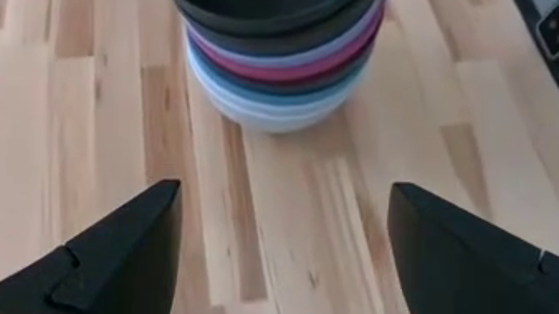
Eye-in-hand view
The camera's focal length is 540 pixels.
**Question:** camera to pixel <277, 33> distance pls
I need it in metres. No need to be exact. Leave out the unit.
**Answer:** 0.31

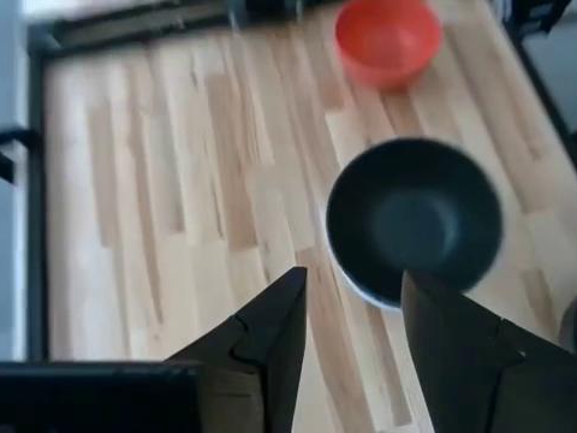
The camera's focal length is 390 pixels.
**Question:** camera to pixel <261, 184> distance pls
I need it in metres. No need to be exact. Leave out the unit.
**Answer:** 0.55

